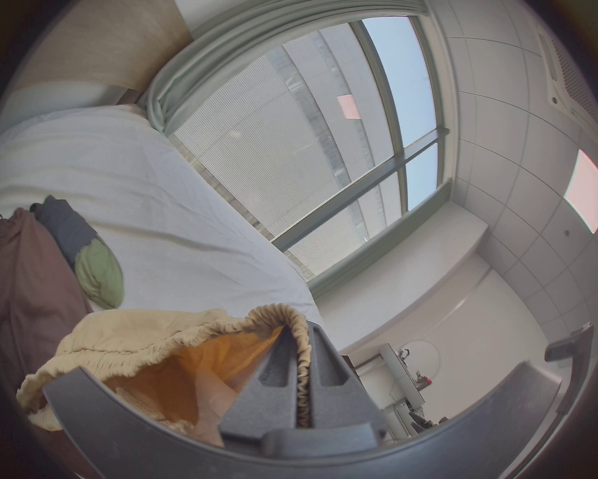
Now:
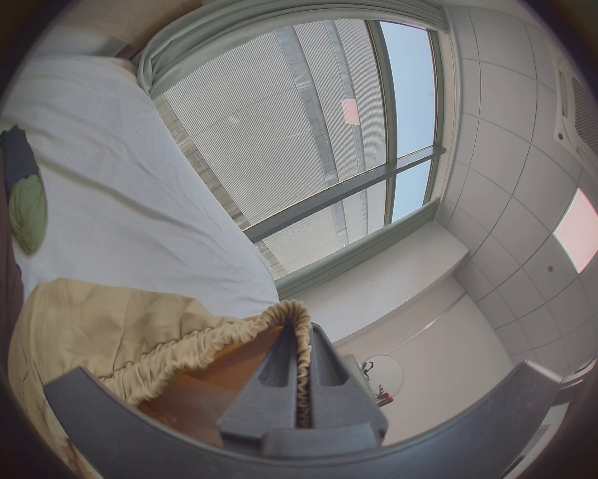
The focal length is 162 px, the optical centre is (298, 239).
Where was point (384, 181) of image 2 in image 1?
[395, 173]
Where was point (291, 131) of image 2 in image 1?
[301, 144]
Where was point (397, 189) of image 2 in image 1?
[409, 177]
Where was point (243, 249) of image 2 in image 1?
[277, 260]
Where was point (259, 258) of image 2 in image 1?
[291, 265]
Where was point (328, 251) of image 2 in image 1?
[352, 248]
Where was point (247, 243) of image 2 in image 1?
[279, 254]
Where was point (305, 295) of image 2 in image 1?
[335, 293]
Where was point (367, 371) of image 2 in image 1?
[404, 359]
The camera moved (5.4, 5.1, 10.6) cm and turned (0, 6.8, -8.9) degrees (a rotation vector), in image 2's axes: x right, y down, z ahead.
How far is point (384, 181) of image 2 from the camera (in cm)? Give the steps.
Same point in image 1: (395, 173)
Lens distortion: too large to triangulate
Depth by eye ≈ 159.3 cm
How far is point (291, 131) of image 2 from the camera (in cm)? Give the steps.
Same point in image 1: (301, 144)
Lens distortion: too large to triangulate
Depth by eye ≈ 105.5 cm
